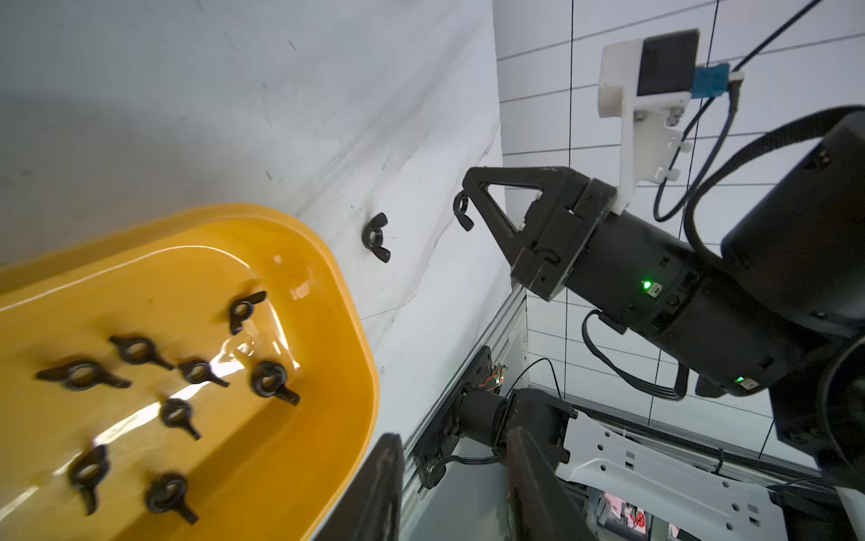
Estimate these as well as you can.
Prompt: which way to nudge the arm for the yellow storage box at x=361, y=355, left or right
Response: Left, I think.

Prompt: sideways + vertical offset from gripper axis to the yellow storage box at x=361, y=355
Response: You'd move 4.7 centimetres left and 3.7 centimetres down.

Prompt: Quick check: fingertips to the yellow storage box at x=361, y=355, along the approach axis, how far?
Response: 7.7 centimetres in the pointing direction.

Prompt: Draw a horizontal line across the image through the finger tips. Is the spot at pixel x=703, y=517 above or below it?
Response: In the image, the spot at pixel x=703, y=517 is below the finger tips.

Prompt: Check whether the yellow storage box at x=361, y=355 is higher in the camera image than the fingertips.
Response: Yes.

